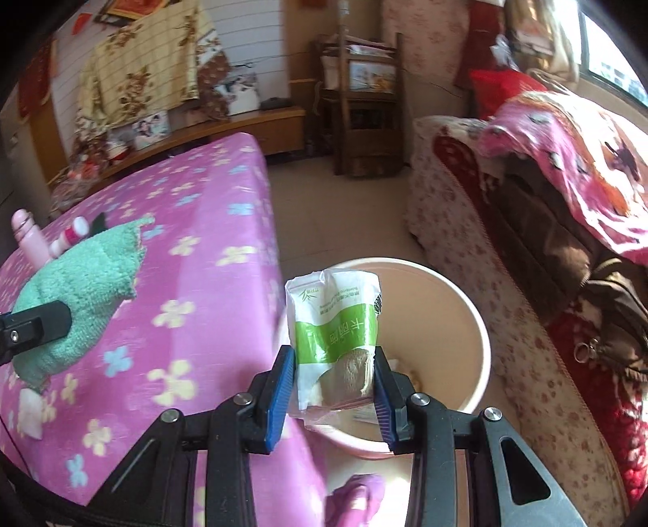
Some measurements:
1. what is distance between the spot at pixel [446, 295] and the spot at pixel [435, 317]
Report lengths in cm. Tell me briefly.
Roughly 4.9 cm in a straight line.
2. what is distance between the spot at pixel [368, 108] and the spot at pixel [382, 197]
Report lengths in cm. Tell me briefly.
Roughly 53.6 cm in a straight line.
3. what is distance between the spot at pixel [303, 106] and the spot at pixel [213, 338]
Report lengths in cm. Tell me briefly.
Roughly 170.0 cm in a straight line.
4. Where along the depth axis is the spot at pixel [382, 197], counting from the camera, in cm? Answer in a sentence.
It's about 119.2 cm away.
